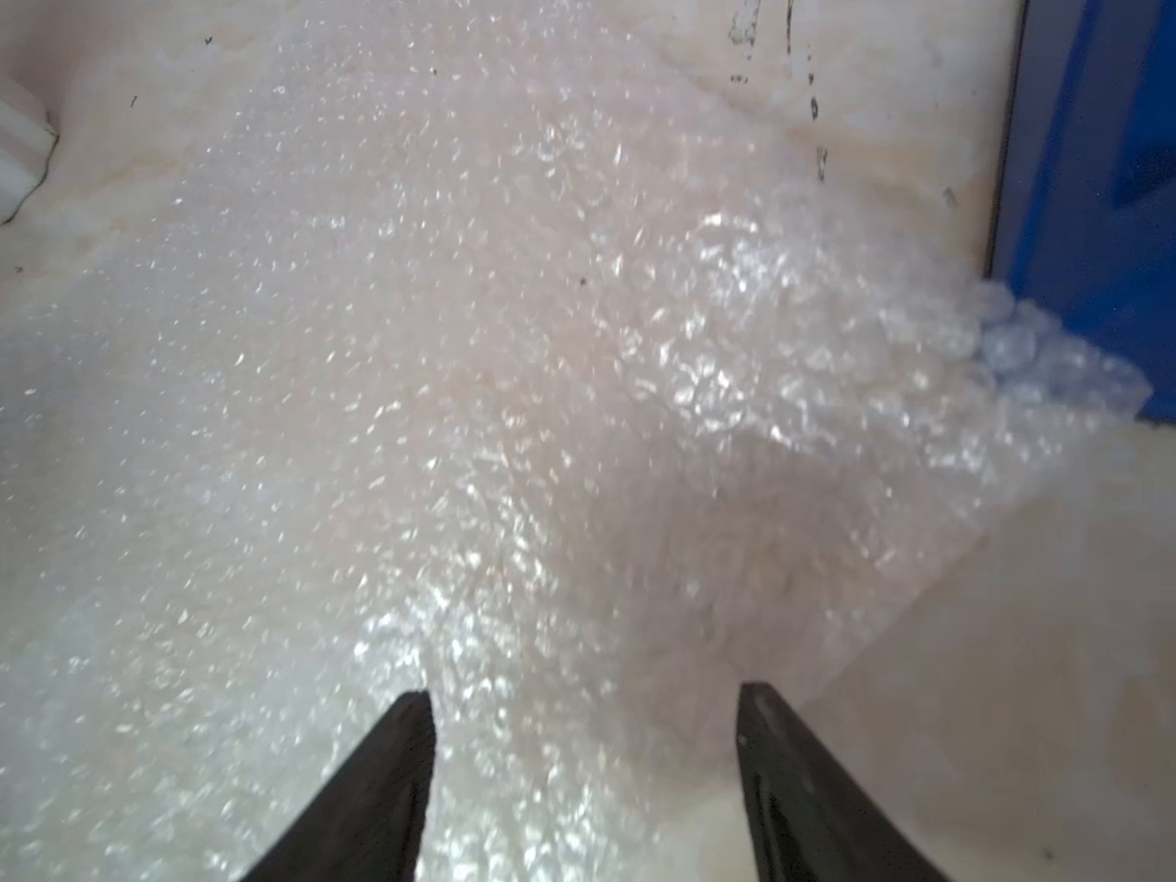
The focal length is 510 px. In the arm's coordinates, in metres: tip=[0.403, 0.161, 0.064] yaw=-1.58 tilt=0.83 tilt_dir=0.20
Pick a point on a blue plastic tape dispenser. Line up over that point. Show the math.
Blue plastic tape dispenser: at (1174, 187)
Going straight down, the gripper lands at: (622, 700)
Error right in the picture ≈ 0.114 m
Error up in the picture ≈ 0.090 m
Picture right, in the arm's axes = (cos(yaw), sin(yaw)) = (cos(-1.58), sin(-1.58)) = (-0.009, -1.000)
Picture up, in the arm's axes = (-sin(yaw), cos(yaw)) = (1.000, -0.009)
Move = error right * picture right + error up * picture up = 0.114 * (-0.009, -1.000) + 0.090 * (1.000, -0.009) = (0.089, -0.115) m
Target = tip + move = (0.403, 0.161) + (0.089, -0.115) = (0.492, 0.046) m
Length of the move = sqrt(0.089^2 + (-0.115)^2) = 0.145 m
Lined up before the move (within 0.02 m)? 0.145 >= 0.02, so no
